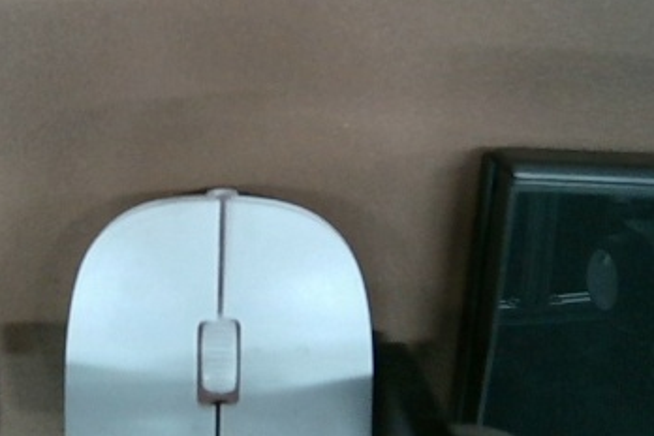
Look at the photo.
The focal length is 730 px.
<question>To pass between the black phone @ <645, 356> and the white mouse @ <218, 380> without going around either, which side of the black phone @ <645, 356> should the fingers skim past, left or right?
(1) right (2) left</question>
<answer>2</answer>
<question>From the camera's view, is the claim 'the black phone @ <645, 356> is not right of the white mouse @ <218, 380>' mistaken?
(1) no (2) yes</question>
<answer>2</answer>
